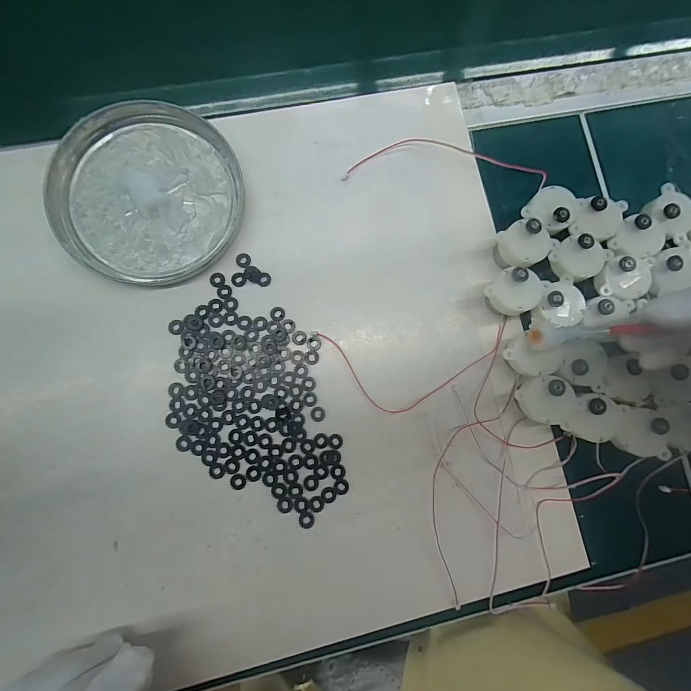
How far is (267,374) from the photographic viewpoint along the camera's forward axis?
23.0 cm

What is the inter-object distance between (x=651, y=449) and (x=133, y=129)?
1.415ft

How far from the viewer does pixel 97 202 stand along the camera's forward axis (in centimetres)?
23.4

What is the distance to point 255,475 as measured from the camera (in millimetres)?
223

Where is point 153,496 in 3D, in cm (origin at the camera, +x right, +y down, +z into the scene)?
(-13.2, 10.4, 22.2)

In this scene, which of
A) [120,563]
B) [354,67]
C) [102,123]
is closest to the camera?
[120,563]

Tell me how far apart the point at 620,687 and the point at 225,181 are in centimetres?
40.1

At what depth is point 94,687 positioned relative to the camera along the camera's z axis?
15.8cm

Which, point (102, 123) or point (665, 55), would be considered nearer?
point (102, 123)

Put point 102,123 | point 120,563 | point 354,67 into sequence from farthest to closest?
1. point 354,67
2. point 102,123
3. point 120,563

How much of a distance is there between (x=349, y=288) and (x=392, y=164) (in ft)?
0.334

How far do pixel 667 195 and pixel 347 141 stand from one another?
0.780 ft

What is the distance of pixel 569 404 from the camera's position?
0.216 meters

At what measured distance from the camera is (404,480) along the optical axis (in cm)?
22.7

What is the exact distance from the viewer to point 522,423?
0.237 meters

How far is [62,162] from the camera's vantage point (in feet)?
0.749

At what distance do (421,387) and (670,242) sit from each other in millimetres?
205

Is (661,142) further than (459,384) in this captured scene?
Yes

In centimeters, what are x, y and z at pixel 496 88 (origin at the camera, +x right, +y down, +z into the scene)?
(12.3, -21.0, 26.4)

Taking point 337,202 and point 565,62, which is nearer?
point 337,202

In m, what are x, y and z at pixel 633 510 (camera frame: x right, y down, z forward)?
(0.209, 0.120, 0.235)

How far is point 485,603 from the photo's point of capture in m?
0.221

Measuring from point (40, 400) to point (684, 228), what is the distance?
0.469 m
